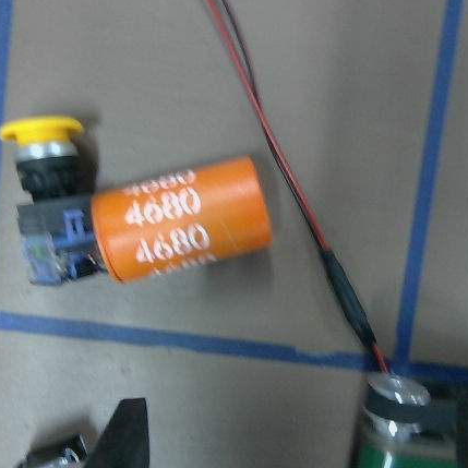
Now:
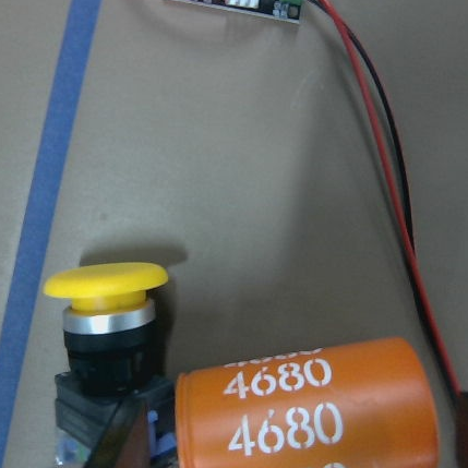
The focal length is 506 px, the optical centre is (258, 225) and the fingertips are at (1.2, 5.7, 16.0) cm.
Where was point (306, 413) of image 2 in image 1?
[179, 206]
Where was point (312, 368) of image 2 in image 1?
[184, 179]
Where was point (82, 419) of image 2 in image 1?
[33, 218]
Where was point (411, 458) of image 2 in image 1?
[253, 228]
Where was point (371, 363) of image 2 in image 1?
[225, 175]
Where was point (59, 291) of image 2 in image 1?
[8, 131]
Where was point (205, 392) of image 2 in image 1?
[113, 199]
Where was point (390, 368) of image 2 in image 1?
[237, 175]
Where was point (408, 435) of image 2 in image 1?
[249, 214]
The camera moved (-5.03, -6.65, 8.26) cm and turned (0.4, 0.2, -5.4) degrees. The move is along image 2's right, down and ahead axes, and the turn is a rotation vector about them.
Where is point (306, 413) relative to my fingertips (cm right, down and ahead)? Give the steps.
Match in image 1: (179, 206)
Lens distortion: small
With the camera's turn undone = (179, 206) rotated by (-0.4, -0.2, 5.4) degrees = (179, 202)
Disparity in y = 202 - 413 = -211 px
Pixels from centre = 202 - 225 = -23 px
Depth = (focal length * move down - pixels from centre * move ahead) / disparity = (506 * (-6.65) - (-23) * 8.26) / (-211) = (-3364.9 - (-189.98)) / (-211) = -3174.92 / (-211) = 15.0 cm
Right of the camera = (x - centre x) * depth / focal length = (306 - 258) * 15.0 / 506 = 1.4 cm
Down from the camera = (y - centre y) * depth / focal length = (413 - 225) * 15.0 / 506 = 5.6 cm
From the fingertips = (right, down, depth) - fingertips = (1.4, 5.6, 15.0) - (1.2, 5.7, 16.0) = (0.2, -0.1, -1.0) cm
If I closed now, would that point be between the fingertips? yes
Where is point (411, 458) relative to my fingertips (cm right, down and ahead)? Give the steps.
Match in image 1: (253, 228)
Lens distortion: small
With the camera's turn undone = (253, 228) rotated by (-0.4, -0.2, 5.4) degrees = (251, 231)
Disparity in y = 231 - 458 = -227 px
Pixels from centre = 231 - 225 = 6 px
Depth = (focal length * move down - pixels from centre * move ahead) / disparity = (506 * (-6.65) - 6 * 8.26) / (-227) = (-3364.9 - 49.56) / (-227) = -3414.46 / (-227) = 15.0 cm
Right of the camera = (x - centre x) * depth / focal length = (411 - 258) * 15.0 / 506 = 4.5 cm
Down from the camera = (y - centre y) * depth / focal length = (458 - 225) * 15.0 / 506 = 6.9 cm
From the fingertips = (right, down, depth) - fingertips = (4.5, 6.9, 15.0) - (1.2, 5.7, 16.0) = (3.3, 1.2, -1.0) cm
If I closed now, would that point be between the fingertips? maybe
